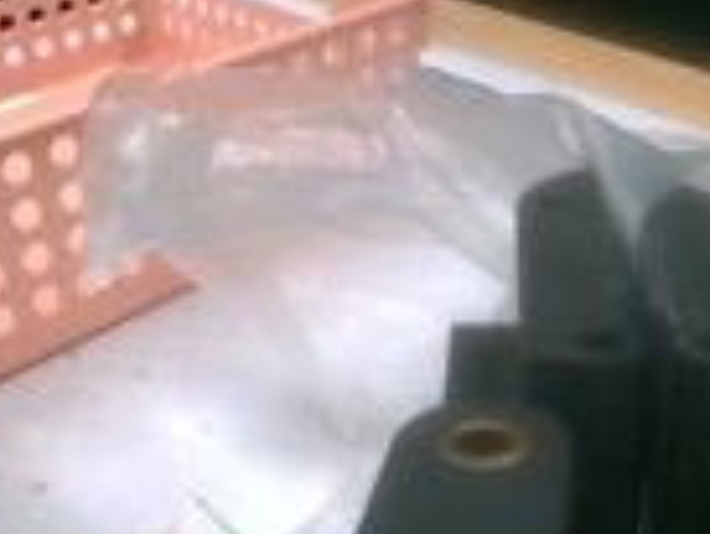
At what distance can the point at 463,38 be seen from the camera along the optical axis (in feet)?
2.076

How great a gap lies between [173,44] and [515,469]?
0.526 m

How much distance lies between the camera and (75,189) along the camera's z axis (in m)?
0.355

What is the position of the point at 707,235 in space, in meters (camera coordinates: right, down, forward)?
(0.030, -0.003, 0.094)

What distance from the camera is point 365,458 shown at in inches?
12.74

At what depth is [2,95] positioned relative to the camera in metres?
0.545

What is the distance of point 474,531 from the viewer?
0.063m

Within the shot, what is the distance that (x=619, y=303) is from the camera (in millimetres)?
87

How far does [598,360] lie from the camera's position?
78 mm

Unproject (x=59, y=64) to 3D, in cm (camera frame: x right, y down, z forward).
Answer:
(-13.7, -9.7, 55.8)

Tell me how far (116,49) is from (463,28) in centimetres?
19.4

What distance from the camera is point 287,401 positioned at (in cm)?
35.1

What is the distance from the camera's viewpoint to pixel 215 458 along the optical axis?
33.1 centimetres

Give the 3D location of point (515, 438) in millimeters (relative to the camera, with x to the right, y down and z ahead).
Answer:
(10, 11, 72)
